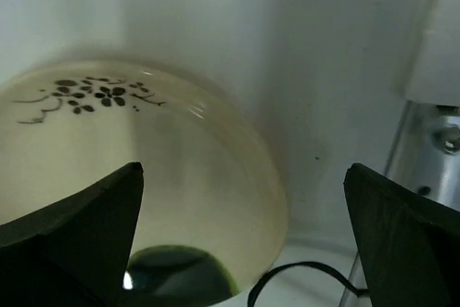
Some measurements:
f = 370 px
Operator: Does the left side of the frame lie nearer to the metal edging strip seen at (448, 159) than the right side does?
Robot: No
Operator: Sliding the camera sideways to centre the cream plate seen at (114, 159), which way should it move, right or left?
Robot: Left
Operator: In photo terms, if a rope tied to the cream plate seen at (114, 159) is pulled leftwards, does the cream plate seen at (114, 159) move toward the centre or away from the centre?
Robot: Away from the centre
